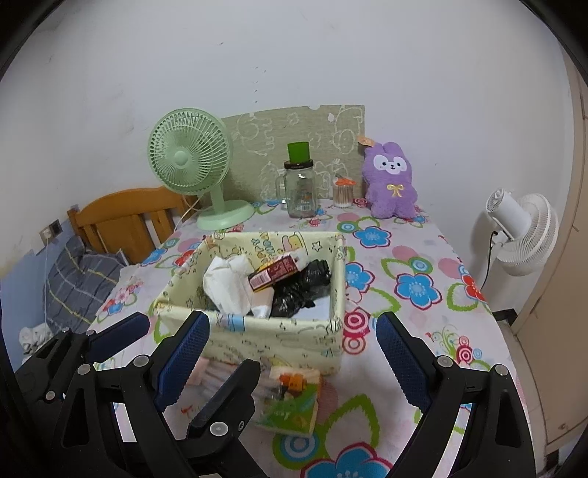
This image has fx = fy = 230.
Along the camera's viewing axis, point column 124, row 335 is 0.114 m out.
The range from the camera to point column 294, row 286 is 0.291 m.
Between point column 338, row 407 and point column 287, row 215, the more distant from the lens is point column 287, row 215.
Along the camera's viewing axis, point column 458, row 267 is 0.340 m out.
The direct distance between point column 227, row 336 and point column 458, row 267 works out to 0.400 m.
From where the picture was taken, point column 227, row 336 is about 0.201 m away.
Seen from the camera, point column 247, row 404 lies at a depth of 0.079 m.
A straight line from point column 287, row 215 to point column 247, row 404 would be 0.537 m long.
